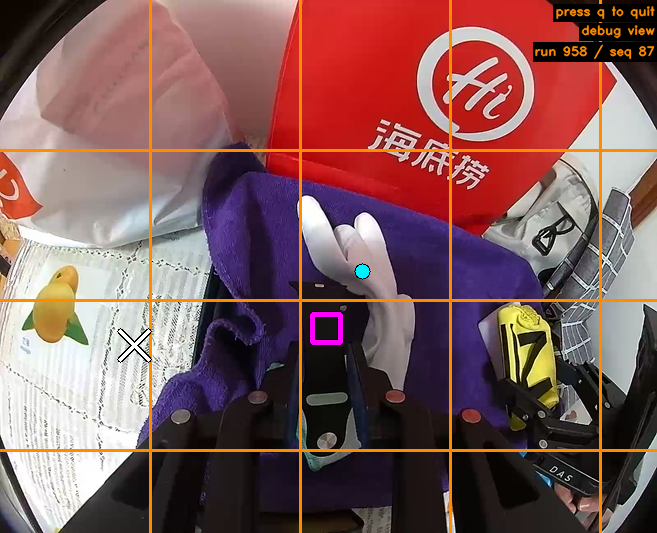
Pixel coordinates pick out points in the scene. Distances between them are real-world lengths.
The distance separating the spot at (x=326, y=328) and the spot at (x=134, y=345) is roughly 0.126 m.
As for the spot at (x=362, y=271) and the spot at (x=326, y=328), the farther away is the spot at (x=362, y=271).
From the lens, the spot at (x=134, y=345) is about 0.127 m away.
